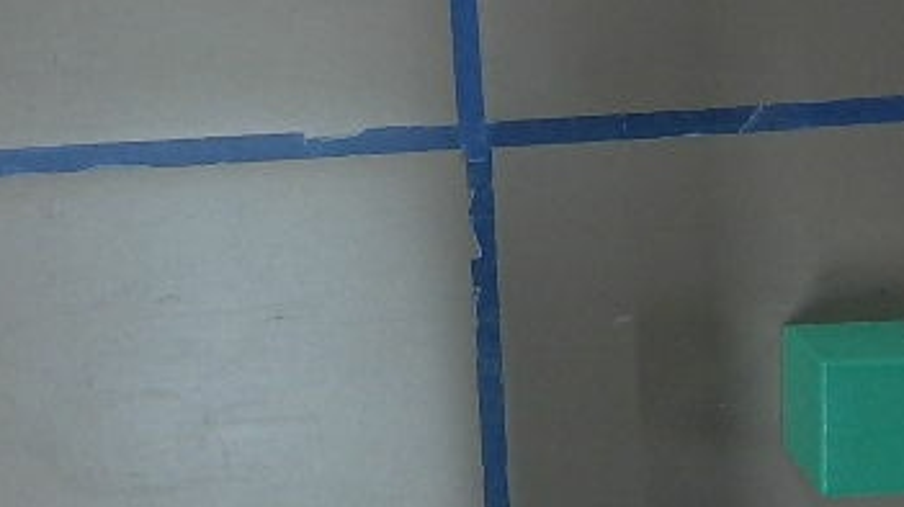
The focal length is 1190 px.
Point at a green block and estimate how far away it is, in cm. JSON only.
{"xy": [871, 389], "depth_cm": 41.0}
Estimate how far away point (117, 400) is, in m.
0.456
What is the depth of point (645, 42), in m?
0.441
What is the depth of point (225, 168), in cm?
44.4
